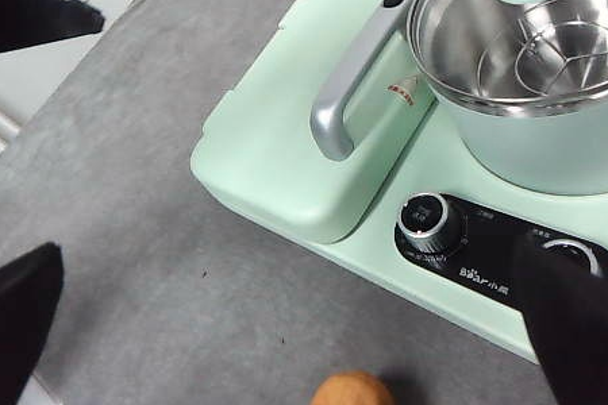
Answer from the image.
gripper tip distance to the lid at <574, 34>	28.0 cm
